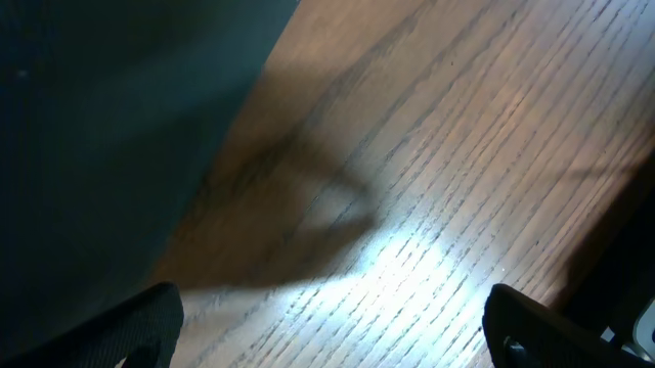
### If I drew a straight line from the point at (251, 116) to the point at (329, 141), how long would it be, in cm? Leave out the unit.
2.9

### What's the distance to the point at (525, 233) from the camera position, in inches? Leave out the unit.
5.9

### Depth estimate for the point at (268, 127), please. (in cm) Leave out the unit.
11.8

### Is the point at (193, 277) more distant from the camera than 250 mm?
no

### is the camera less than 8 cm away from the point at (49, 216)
no

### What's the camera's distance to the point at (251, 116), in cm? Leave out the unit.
11.6

